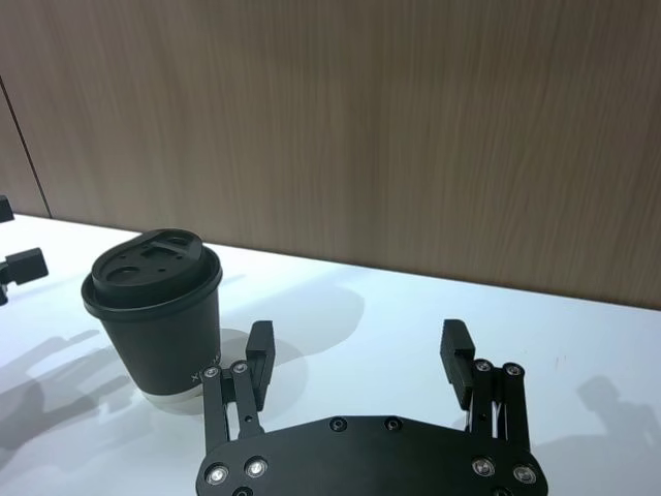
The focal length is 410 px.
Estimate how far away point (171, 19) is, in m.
0.403
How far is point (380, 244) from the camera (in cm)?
44.2
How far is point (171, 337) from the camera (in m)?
0.258
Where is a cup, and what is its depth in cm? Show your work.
Pixel: (156, 309)
Opposite edges: (114, 344), (222, 272)
Apparent size = √((222 - 114)² + (344 - 272)²) = 130 px
Real size ≈ 8.2 cm
Depth = focal length × real size / apparent size = 410 × 8.2 / 130 = 25.9 cm
